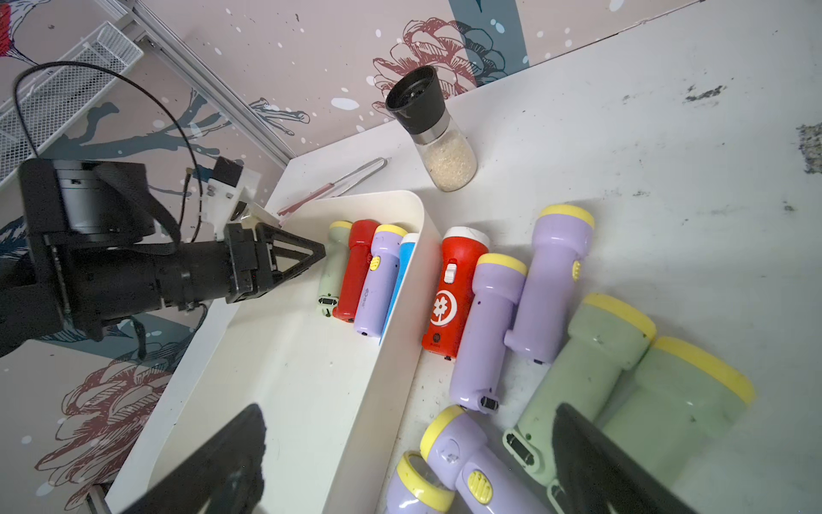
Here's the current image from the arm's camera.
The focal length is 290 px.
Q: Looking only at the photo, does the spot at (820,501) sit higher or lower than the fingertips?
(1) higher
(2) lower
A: (2) lower
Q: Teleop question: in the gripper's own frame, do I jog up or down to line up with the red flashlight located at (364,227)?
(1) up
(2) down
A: (2) down
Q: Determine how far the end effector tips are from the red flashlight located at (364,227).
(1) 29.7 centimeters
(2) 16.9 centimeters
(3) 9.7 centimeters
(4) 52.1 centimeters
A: (1) 29.7 centimeters
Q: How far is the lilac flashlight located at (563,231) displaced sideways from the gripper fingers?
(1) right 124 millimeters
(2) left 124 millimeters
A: (1) right 124 millimeters
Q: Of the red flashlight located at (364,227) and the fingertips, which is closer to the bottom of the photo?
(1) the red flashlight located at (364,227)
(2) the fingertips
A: (2) the fingertips
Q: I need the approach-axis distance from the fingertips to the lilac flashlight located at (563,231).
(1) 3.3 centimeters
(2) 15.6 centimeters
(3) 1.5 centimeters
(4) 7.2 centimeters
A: (2) 15.6 centimeters
